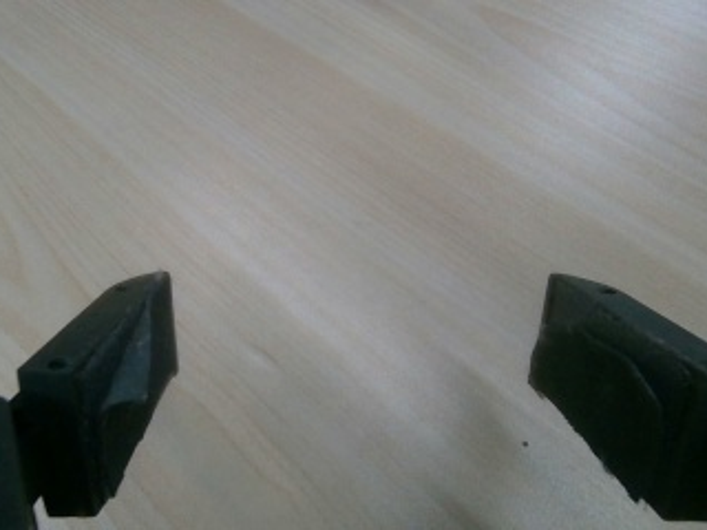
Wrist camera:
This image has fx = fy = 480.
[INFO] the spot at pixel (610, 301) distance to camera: 8 cm.
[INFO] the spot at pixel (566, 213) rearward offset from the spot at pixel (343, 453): 4 cm.
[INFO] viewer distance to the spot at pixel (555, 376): 9 cm.
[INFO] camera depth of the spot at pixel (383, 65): 18 cm.
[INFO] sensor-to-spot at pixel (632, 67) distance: 18 cm.
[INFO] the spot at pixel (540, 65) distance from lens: 18 cm.
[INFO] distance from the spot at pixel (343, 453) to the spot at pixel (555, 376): 5 cm.
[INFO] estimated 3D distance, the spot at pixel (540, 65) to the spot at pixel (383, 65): 6 cm.
